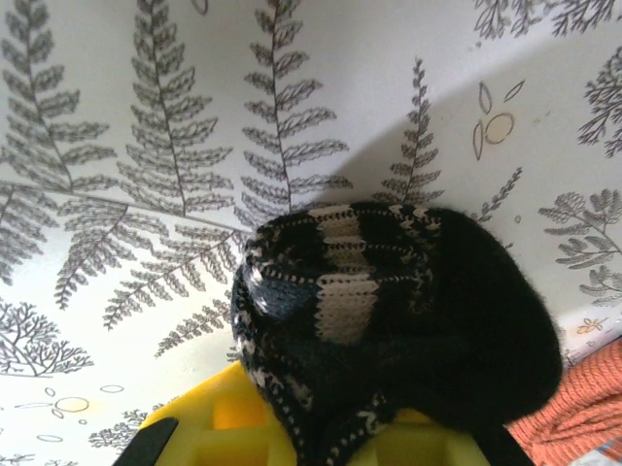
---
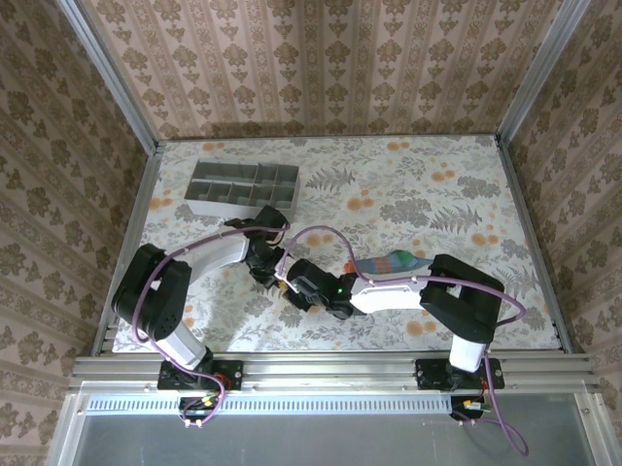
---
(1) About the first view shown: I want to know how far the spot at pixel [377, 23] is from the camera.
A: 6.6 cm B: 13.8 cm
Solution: A
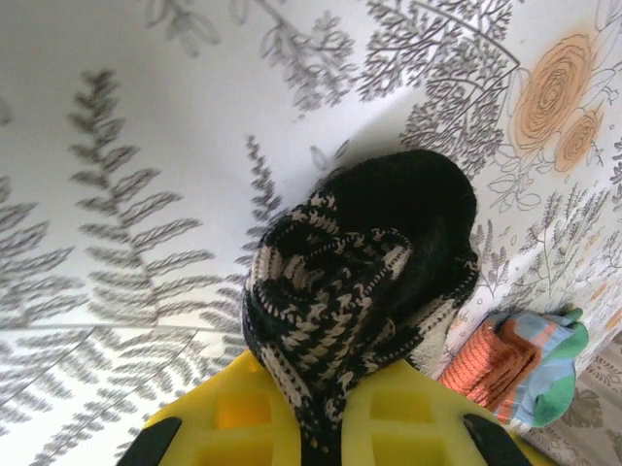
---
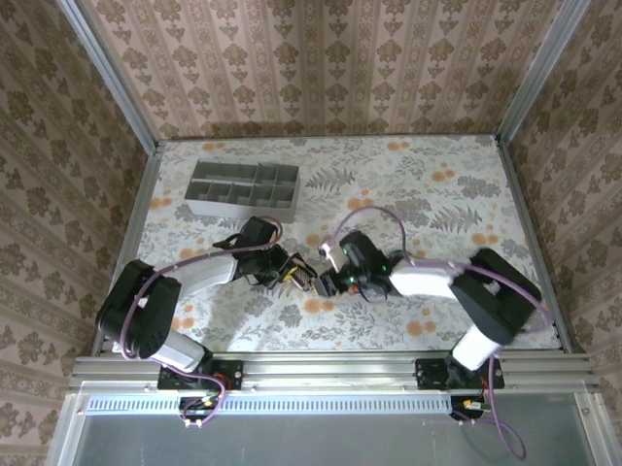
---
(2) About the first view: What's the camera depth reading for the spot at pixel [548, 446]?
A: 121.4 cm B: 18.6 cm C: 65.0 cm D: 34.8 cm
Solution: B
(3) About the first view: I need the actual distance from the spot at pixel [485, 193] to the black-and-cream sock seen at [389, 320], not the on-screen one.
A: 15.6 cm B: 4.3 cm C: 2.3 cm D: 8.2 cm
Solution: B
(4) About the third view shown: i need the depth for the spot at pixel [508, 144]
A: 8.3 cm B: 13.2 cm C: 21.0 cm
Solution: B
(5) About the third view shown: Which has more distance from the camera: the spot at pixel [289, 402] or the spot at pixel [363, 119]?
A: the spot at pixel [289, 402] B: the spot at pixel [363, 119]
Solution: B
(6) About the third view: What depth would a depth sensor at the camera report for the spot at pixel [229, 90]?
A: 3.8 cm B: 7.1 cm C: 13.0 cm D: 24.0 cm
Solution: B
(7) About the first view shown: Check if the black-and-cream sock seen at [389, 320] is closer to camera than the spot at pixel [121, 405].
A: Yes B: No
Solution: A
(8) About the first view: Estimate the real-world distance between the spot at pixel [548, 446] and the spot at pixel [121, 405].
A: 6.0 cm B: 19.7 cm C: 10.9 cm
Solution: B
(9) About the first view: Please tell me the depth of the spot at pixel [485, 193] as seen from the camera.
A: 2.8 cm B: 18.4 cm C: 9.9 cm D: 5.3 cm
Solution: C
